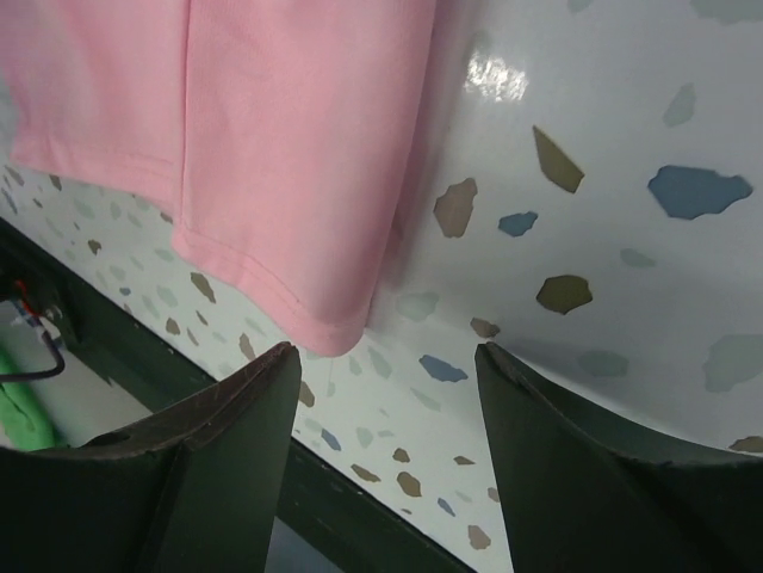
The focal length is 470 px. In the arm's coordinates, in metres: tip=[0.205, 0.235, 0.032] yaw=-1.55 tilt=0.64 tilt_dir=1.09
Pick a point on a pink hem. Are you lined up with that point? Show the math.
Pink hem: pixel (212, 257)
Where the gripper would land if lowered vertically: (425, 311)
Offset right in the picture ≈ -0.083 m
Offset up in the picture ≈ 0.008 m
Picture right, in the arm's axes = (cos(yaw), sin(yaw)) = (cos(-1.55), sin(-1.55)) = (0.021, -1.000)
Picture up, in the arm's axes = (-sin(yaw), cos(yaw)) = (1.000, 0.021)
Move = offset right * picture right + offset up * picture up = -0.083 * (0.021, -1.000) + 0.008 * (1.000, 0.021) = (0.006, 0.083) m
New position = tip + move = (0.205, 0.235) + (0.006, 0.083) = (0.211, 0.318) m
Distance to move = sqrt(0.006^2 + 0.083^2) = 0.083 m
Lined up (within 0.02 m)? 0.083 >= 0.02, so no
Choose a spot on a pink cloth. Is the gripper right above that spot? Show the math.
Pink cloth: pixel (255, 116)
Where the gripper would land if lowered vertically: (425, 311)
Offset right in the picture ≈ -0.061 m
Offset up in the picture ≈ 0.061 m
Picture right, in the arm's axes = (cos(yaw), sin(yaw)) = (cos(-1.55), sin(-1.55)) = (0.021, -1.000)
Picture up, in the arm's axes = (-sin(yaw), cos(yaw)) = (1.000, 0.021)
Move = offset right * picture right + offset up * picture up = -0.061 * (0.021, -1.000) + 0.061 * (1.000, 0.021) = (0.060, 0.062) m
New position = tip + move = (0.205, 0.235) + (0.060, 0.062) = (0.265, 0.297) m
Distance to move = sqrt(0.060^2 + 0.062^2) = 0.086 m
Lined up (within 0.02 m)? 0.086 >= 0.02, so no
